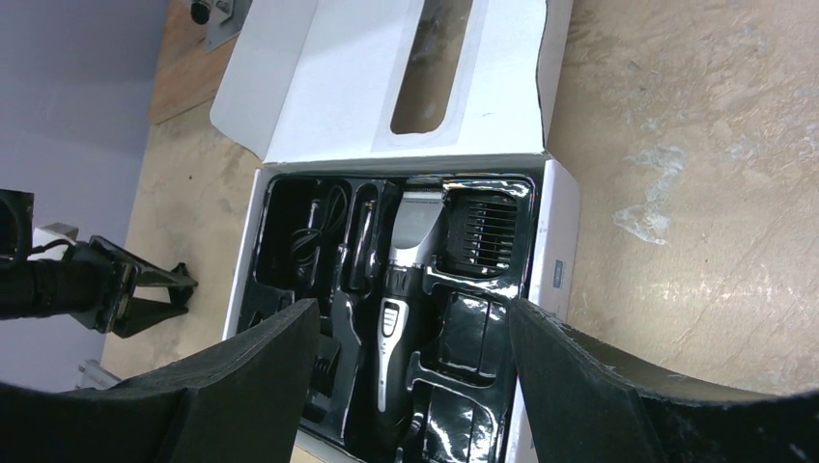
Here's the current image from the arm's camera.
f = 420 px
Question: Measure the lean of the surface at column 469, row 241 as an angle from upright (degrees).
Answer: About 79 deg.

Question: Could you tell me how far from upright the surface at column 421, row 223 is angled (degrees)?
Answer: About 76 deg.

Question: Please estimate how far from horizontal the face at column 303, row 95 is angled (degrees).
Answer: About 8 deg.

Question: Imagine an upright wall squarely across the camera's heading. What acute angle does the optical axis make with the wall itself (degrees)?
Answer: About 38 deg.

